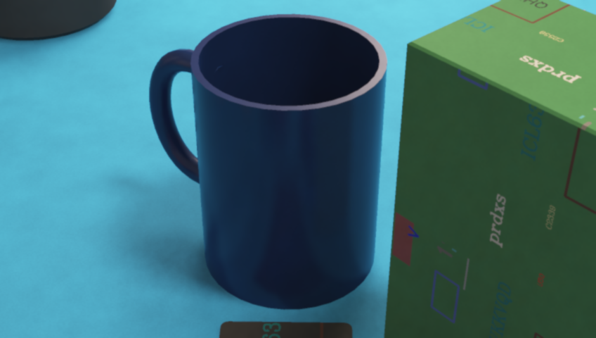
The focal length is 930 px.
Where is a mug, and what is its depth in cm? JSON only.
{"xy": [280, 159], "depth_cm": 34.7}
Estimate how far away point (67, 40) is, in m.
0.585
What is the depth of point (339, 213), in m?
0.369
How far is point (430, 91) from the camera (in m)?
0.275
